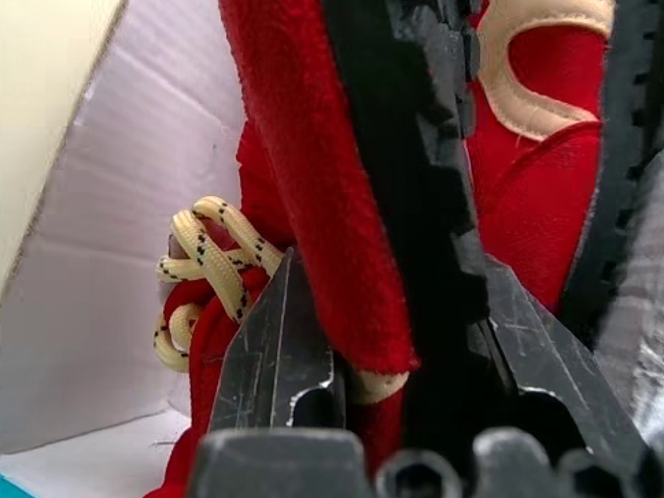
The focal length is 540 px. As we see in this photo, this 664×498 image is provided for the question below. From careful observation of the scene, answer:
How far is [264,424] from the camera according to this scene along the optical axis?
57 mm

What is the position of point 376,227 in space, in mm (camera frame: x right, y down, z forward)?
(5, -2, 59)

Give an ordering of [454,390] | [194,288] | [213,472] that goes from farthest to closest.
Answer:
1. [194,288]
2. [454,390]
3. [213,472]

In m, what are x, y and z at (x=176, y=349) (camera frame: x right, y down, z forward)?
(-0.033, 0.021, 0.117)

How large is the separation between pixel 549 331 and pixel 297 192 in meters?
0.038

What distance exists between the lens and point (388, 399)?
0.216 feet

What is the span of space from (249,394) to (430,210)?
2.8 centimetres

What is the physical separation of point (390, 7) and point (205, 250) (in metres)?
0.065

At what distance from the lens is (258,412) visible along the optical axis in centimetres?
5.8

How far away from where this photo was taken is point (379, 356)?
62 millimetres

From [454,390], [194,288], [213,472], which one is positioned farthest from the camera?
[194,288]

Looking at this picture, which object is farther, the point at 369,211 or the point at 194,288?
the point at 194,288

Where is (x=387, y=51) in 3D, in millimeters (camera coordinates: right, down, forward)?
(6, -21, 56)

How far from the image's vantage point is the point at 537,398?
6.2 centimetres

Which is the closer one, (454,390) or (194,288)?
(454,390)

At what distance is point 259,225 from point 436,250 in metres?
0.069

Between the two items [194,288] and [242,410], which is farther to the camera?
[194,288]

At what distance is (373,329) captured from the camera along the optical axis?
62 millimetres

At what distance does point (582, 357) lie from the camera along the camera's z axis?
67mm

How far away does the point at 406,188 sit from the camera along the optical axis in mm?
58

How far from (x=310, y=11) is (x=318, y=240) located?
0.025 metres

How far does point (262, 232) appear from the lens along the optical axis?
119 millimetres
